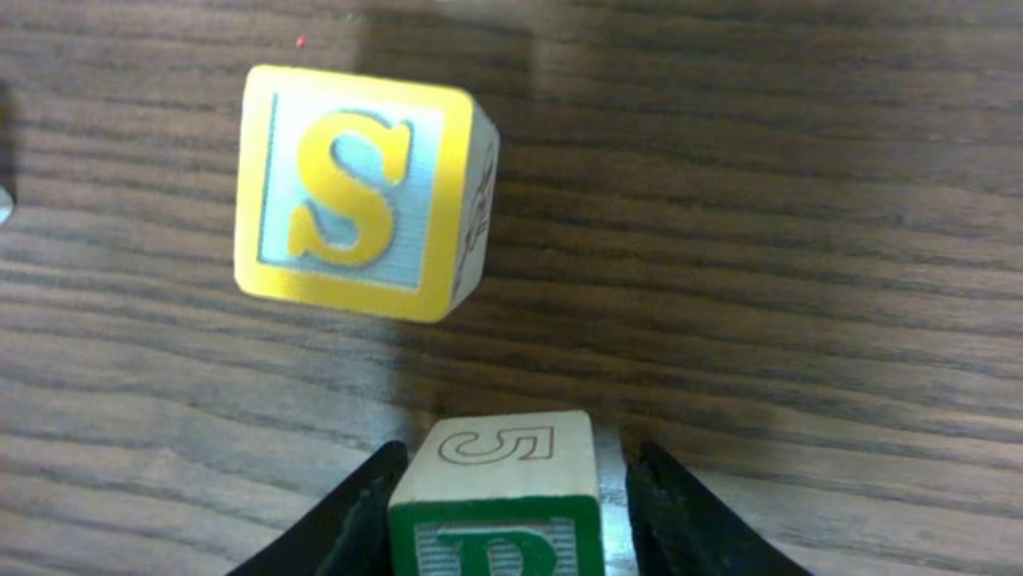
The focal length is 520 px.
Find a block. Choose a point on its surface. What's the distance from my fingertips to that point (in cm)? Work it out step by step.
Where the fingertips would meet: pixel (510, 472), depth ≈ 9.5 cm
Block: pixel (368, 160), depth ≈ 6.6 cm
Ahead = object depth − fingertip depth = 6.6 − 9.5 = -2.9 cm
Right of the fingertips ≈ -1.8 cm
Down from the fingertips ≈ -5.0 cm
Straight-line distance = √(ahead² + right² + down²) = √((-2.9)² + (-1.8)² + (-5.0)²) = 6.1 cm
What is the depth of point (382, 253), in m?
0.067
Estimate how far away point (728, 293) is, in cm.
9.4
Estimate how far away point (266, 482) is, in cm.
10.7
